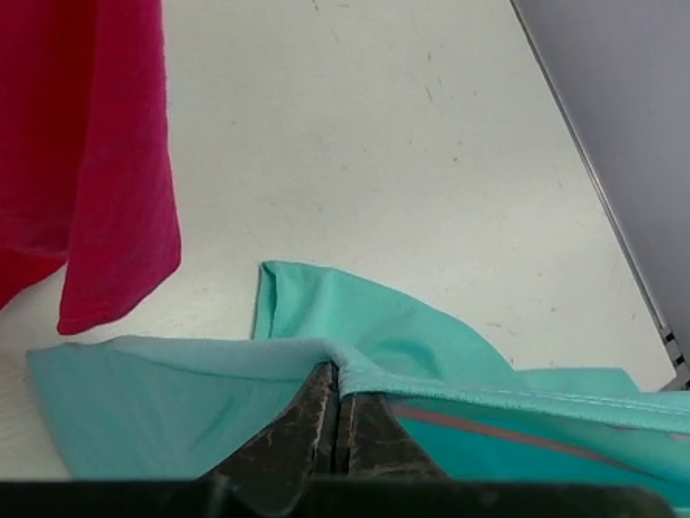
What's the range from the camera to pixel x=292, y=478?
[A] 78mm
[B] 116mm
=> [A] 78mm
Determine whether pixel x=13, y=197 is positioned farther from the camera than pixel x=349, y=286.
[A] Yes
[B] No
=> [B] No
dist pixel x=292, y=478 to pixel x=349, y=286?
[A] 623mm
[B] 397mm
[C] 253mm
=> [B] 397mm
